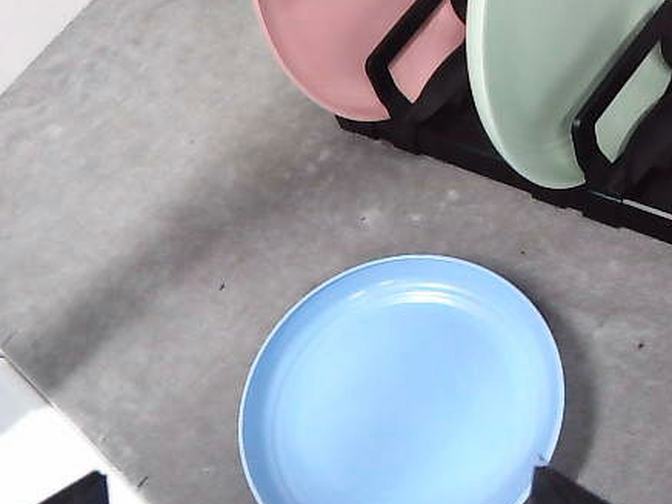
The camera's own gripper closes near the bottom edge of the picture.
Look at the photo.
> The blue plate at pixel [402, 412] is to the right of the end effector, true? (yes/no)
yes
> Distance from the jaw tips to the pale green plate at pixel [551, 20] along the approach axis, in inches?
12.5 inches
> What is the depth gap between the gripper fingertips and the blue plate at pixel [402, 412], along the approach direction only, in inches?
10.7 inches
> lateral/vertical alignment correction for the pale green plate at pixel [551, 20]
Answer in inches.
right: 5.0 inches, up: 3.5 inches
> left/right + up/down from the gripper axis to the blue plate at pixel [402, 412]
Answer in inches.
right: 2.0 inches, down: 5.2 inches
